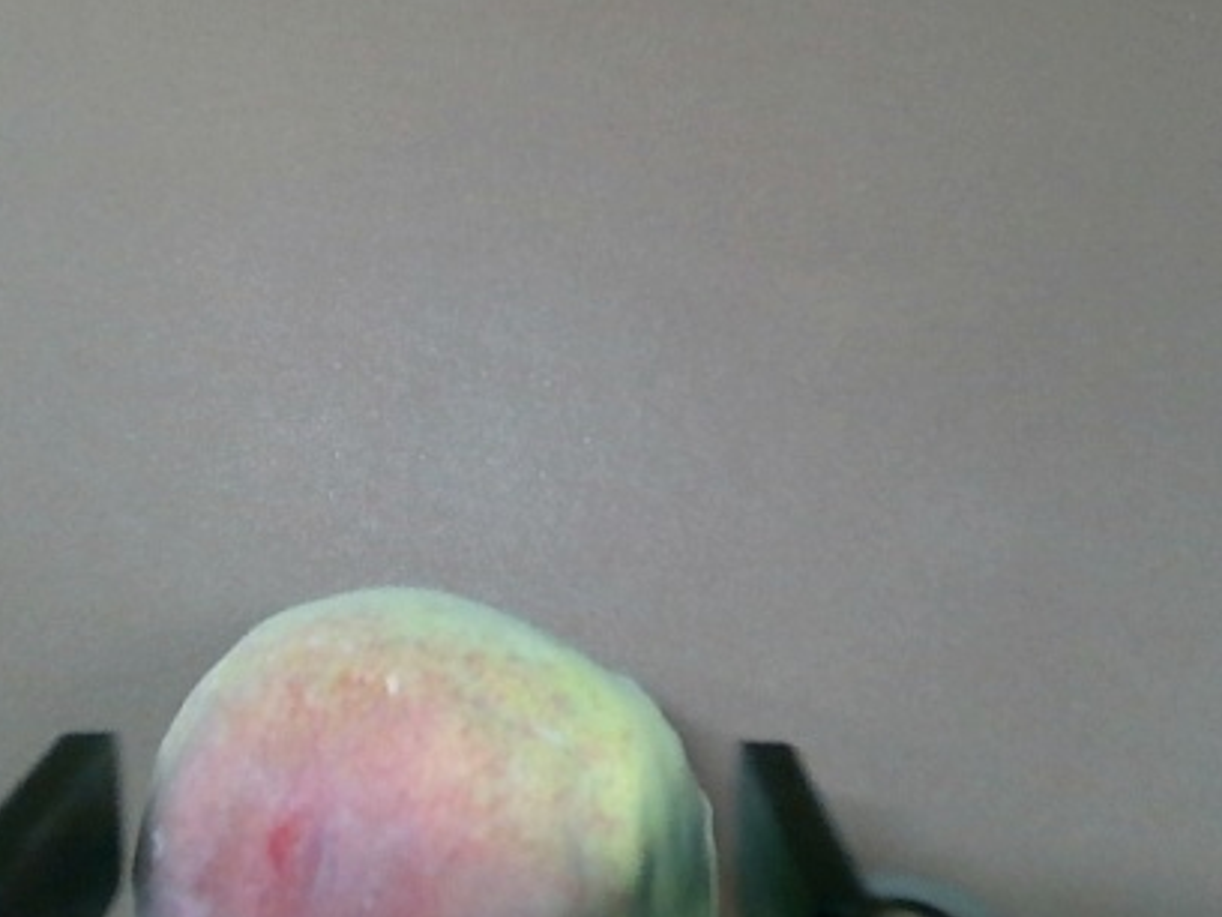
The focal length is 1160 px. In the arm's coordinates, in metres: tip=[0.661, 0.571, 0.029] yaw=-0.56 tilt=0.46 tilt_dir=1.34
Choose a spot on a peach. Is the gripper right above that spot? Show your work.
Peach: pixel (420, 843)
Where the gripper would land: (437, 774)
Gap right in the picture ≈ 0.005 m
Gap up in the picture ≈ -0.006 m
Picture right, in the arm's axes = (cos(yaw), sin(yaw)) = (cos(-0.56), sin(-0.56)) = (0.847, -0.531)
Picture up, in the arm's axes = (-sin(yaw), cos(yaw)) = (0.531, 0.847)
Move = gap right × picture right + gap up × picture up = 0.005 × (0.847, -0.531) + (-0.006) × (0.531, 0.847) = (0.001, -0.008) m
New position = tip + move = (0.661, 0.571) + (0.001, -0.008) = (0.662, 0.563) m
Length of the move = √(0.001² + (-0.008)²) = 0.008 m
Lined up (within 0.02 m)? 0.008 < 0.02, so yes
